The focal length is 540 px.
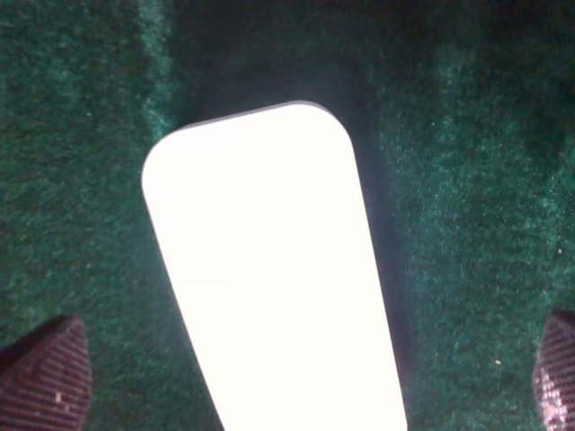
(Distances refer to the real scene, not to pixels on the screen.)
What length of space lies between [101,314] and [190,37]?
10.9 cm

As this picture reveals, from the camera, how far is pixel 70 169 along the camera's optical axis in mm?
188

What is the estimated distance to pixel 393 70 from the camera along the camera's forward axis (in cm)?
17.5

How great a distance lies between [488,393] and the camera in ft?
0.733

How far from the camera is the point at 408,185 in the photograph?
190mm

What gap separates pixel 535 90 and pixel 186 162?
0.374ft

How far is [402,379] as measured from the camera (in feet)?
0.724

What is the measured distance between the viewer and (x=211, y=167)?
163 millimetres

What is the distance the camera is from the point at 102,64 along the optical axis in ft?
0.574

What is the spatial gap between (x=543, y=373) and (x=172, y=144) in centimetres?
11.3

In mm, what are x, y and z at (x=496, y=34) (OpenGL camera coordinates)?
(63, 57, -172)

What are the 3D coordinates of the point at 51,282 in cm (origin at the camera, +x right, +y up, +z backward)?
(-9.0, -2.4, -20.4)

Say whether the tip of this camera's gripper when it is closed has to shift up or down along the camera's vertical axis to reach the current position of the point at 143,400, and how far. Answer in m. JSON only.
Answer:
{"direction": "down", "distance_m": 0.045}

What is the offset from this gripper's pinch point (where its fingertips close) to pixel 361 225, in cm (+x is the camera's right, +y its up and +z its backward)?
(1.8, 2.8, -4.9)

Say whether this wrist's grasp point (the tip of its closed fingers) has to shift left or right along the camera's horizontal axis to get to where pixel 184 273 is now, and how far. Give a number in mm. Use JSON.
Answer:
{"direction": "left", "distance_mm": 38}

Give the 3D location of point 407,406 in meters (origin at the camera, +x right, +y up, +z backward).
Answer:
(0.047, -0.077, -0.226)

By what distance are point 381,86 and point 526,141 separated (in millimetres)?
53

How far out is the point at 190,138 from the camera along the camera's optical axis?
0.160m

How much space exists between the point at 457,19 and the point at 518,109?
0.119ft

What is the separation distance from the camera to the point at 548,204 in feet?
0.633

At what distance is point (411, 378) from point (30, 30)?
0.185 meters

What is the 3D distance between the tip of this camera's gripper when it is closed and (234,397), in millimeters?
84
